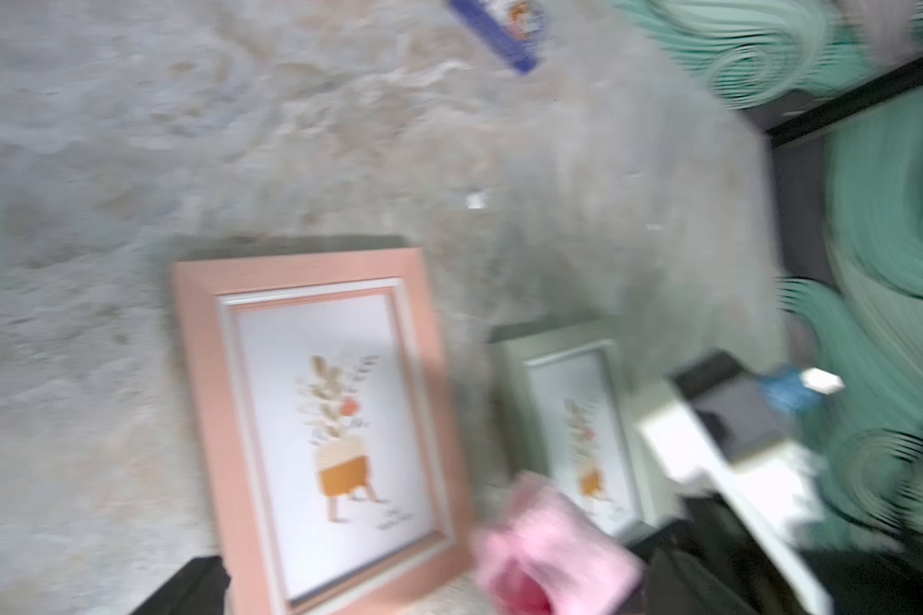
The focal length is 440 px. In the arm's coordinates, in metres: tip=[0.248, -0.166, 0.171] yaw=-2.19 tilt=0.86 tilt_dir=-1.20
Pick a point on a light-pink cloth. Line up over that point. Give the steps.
Light-pink cloth: at (554, 573)
Spot straight below the gripper: (271, 486)
Offset right in the picture ≈ 0.098 m
Offset up in the picture ≈ -0.030 m
Picture right, in the arm's axes = (cos(yaw), sin(yaw)) = (cos(-2.19), sin(-2.19)) = (-0.580, -0.814)
Picture up, in the arm's axes = (-sin(yaw), cos(yaw)) = (0.814, -0.580)
Move = offset right × picture right + offset up × picture up = 0.098 × (-0.580, -0.814) + (-0.030) × (0.814, -0.580) = (-0.081, -0.062) m
New position = tip + move = (0.248, -0.166) + (-0.081, -0.062) = (0.167, -0.228) m
Distance to move = √((-0.081)² + (-0.062)²) = 0.102 m
Lined up already (within 0.02 m)? 0.102 ≥ 0.02, so no
